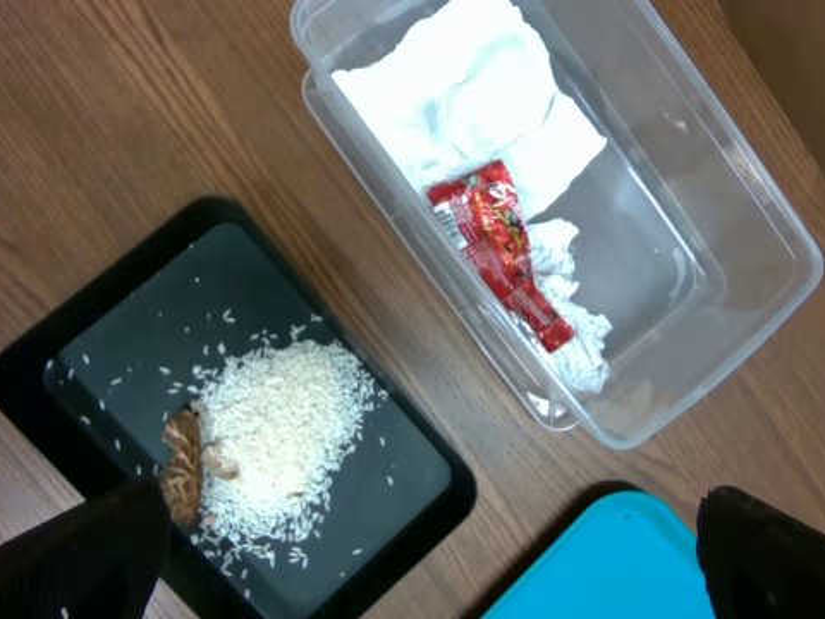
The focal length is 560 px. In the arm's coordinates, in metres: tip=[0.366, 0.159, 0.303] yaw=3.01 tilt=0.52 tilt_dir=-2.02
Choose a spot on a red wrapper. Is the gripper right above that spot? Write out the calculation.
Red wrapper: pixel (478, 212)
Going straight down, the gripper lands at: (357, 375)
Gap right in the picture ≈ 0.077 m
Gap up in the picture ≈ 0.112 m
Picture right, in the arm's axes = (cos(yaw), sin(yaw)) = (cos(3.01), sin(3.01)) = (-0.991, 0.131)
Picture up, in the arm's axes = (-sin(yaw), cos(yaw)) = (-0.131, -0.991)
Move = gap right × picture right + gap up × picture up = 0.077 × (-0.991, 0.131) + 0.112 × (-0.131, -0.991) = (-0.091, -0.101) m
Target = tip + move = (0.366, 0.159) + (-0.091, -0.101) = (0.275, 0.058) m
Distance to move = √((-0.091)² + (-0.101)²) = 0.136 m
Lined up (within 0.02 m)? 0.136 ≥ 0.02, so no
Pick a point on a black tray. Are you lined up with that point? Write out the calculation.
Black tray: pixel (143, 320)
Going straight down, the gripper lands at: (357, 375)
Gap right in the picture ≈ -0.145 m
Gap up in the picture ≈ 0.036 m
Picture right, in the arm's axes = (cos(yaw), sin(yaw)) = (cos(3.01), sin(3.01)) = (-0.991, 0.131)
Picture up, in the arm's axes = (-sin(yaw), cos(yaw)) = (-0.131, -0.991)
Move = gap right × picture right + gap up × picture up = -0.145 × (-0.991, 0.131) + 0.036 × (-0.131, -0.991) = (0.139, -0.055) m
Target = tip + move = (0.366, 0.159) + (0.139, -0.055) = (0.505, 0.104) m
Distance to move = √(0.139² + (-0.055)²) = 0.149 m
Lined up (within 0.02 m)? 0.149 ≥ 0.02, so no
